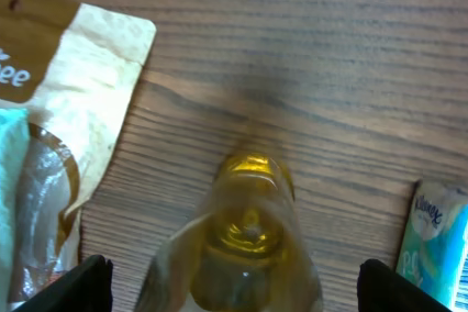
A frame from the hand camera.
> Determine where the mint-green packet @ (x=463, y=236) lies with respect to the gripper's fingertips, reporting x, y, z in cm with camera axes x forward, y right, z down.
(5.2, 9.1, 0.3)
